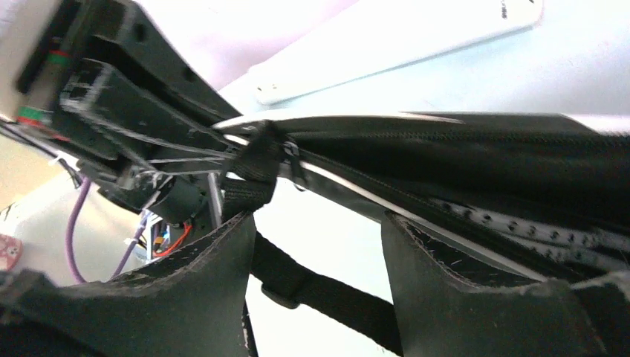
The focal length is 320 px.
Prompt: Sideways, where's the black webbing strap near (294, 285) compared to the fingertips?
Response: My estimate is 1.0 cm to the left.

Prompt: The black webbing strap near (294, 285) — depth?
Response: The black webbing strap near (294, 285) sits about 14.9 cm away.

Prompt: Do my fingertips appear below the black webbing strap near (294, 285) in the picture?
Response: No.

